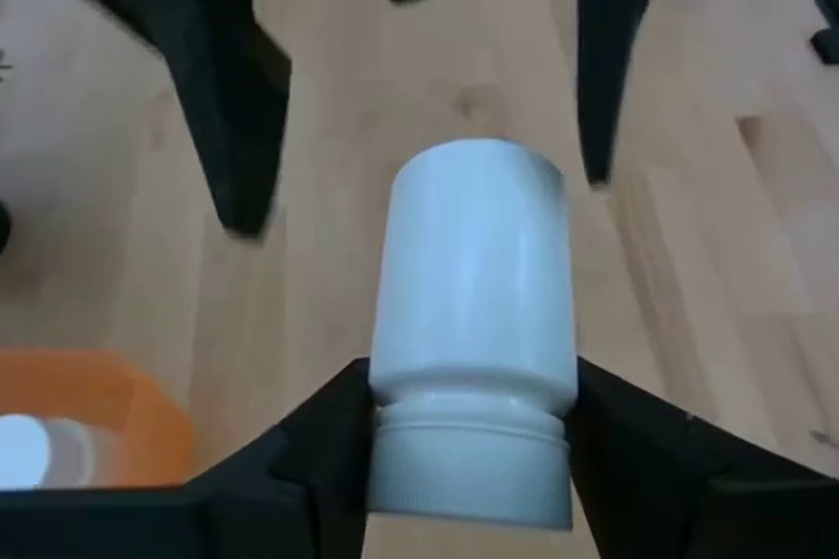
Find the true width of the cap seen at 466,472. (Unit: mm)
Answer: 14 millimetres.
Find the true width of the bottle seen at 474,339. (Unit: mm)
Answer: 37 millimetres.
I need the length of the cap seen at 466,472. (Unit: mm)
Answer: 33 millimetres.
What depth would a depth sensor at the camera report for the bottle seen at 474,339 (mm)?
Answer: 84 millimetres.
